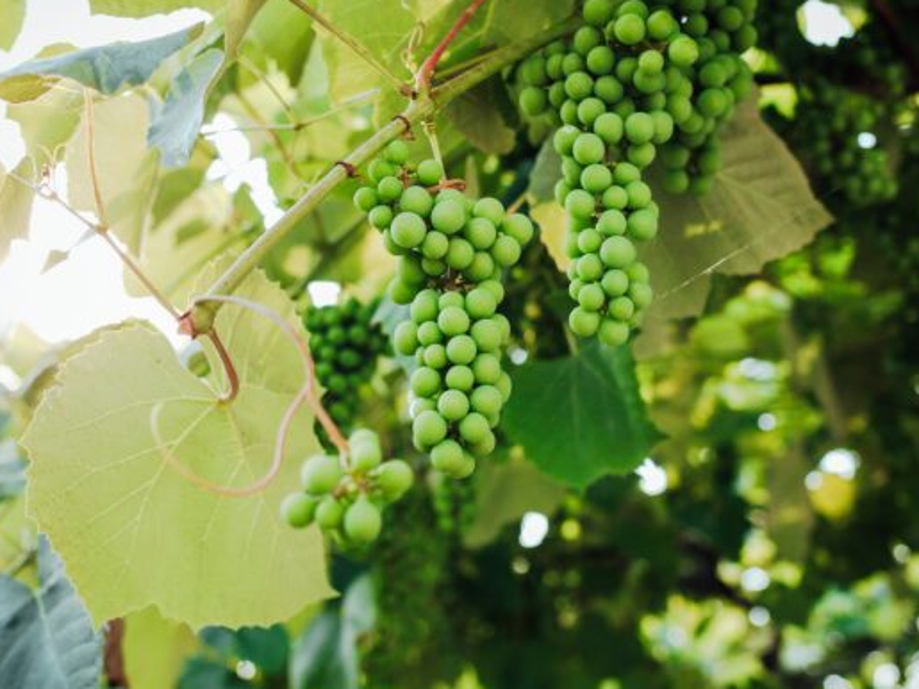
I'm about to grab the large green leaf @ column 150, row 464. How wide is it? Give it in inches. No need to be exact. 5 in, roughly.
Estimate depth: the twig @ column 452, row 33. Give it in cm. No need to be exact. About 48 cm.
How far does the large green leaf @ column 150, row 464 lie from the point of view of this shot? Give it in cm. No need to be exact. Maybe 51 cm.
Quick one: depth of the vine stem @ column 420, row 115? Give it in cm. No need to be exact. Approximately 50 cm.
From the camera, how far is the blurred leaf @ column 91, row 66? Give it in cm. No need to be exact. I'd say 52 cm.
